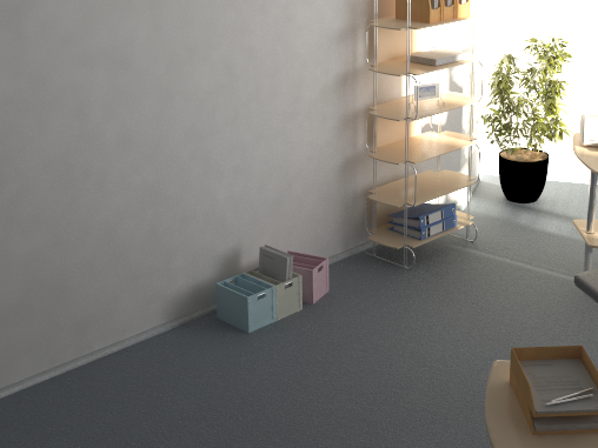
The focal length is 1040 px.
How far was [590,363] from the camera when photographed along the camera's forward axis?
10.3 ft

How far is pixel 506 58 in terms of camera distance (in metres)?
6.47

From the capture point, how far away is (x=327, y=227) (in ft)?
19.6

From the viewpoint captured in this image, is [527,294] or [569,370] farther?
[527,294]

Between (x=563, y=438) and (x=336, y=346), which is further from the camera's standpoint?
(x=336, y=346)

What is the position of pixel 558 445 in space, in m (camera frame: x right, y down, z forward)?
(0.73, 0.62, 2.94)

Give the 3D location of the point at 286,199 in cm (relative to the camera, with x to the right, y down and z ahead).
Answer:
(-7, -14, 568)

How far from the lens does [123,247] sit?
499 cm

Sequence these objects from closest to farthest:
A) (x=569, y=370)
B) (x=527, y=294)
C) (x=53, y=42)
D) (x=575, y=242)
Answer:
(x=569, y=370)
(x=53, y=42)
(x=527, y=294)
(x=575, y=242)

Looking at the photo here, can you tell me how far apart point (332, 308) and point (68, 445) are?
1.65 m

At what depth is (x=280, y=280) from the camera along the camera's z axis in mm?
5383

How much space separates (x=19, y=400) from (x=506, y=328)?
7.66ft

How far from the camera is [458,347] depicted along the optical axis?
5.04 metres

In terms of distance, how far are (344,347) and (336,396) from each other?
0.46 m

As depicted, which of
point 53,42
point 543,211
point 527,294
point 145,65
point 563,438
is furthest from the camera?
point 543,211

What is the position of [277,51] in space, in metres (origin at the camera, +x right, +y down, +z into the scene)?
(-0.11, -0.89, 5.35)

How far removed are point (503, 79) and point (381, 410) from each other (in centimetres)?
290

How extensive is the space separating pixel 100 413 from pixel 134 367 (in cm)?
41

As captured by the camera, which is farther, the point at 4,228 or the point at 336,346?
the point at 336,346

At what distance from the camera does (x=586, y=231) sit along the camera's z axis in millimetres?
5634

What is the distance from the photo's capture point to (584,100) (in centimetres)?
710

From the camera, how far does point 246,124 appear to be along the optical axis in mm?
5336

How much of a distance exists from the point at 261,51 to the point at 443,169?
1804 millimetres
